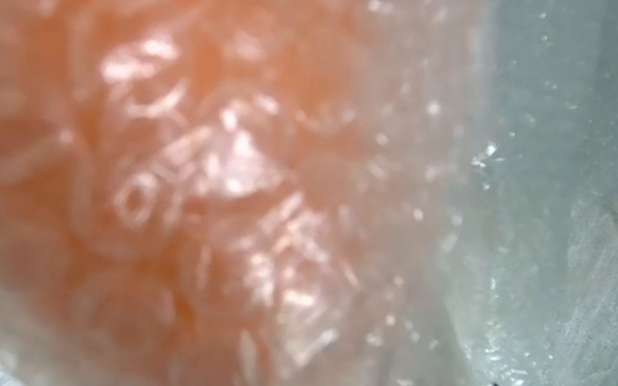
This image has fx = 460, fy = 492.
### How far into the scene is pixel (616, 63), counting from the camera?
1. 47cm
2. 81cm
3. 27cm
3.

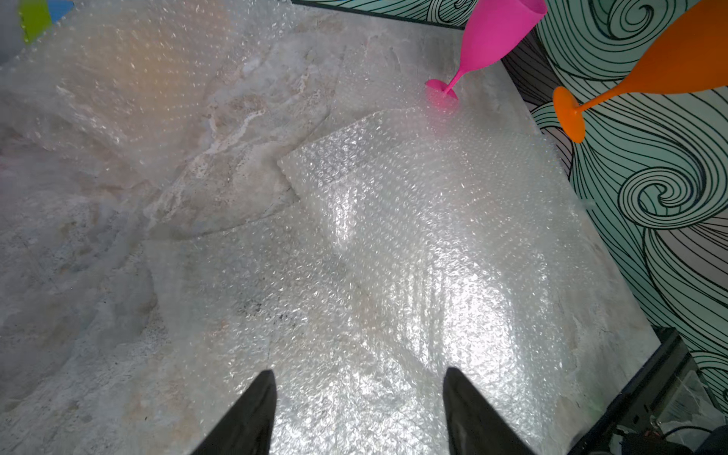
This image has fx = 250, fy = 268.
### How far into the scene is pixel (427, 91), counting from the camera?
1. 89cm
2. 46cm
2.

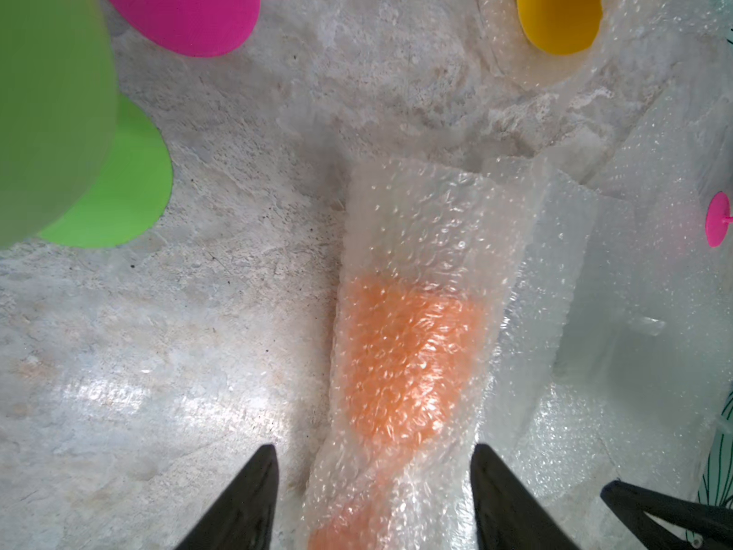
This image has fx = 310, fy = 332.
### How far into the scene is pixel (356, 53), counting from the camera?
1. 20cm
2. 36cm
1.

